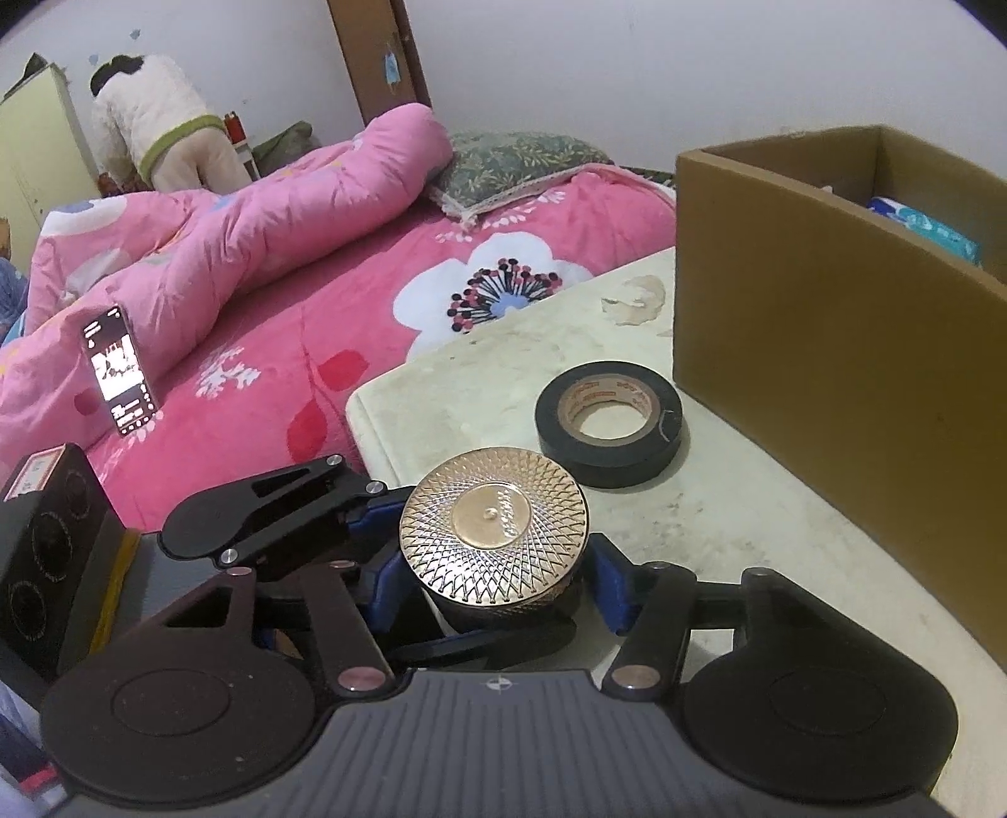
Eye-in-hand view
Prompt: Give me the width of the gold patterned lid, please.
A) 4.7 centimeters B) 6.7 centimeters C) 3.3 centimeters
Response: A)

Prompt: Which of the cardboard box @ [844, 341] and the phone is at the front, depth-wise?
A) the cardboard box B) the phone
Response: A)

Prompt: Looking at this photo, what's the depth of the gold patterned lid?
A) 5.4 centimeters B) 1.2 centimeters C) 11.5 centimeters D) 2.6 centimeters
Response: C)

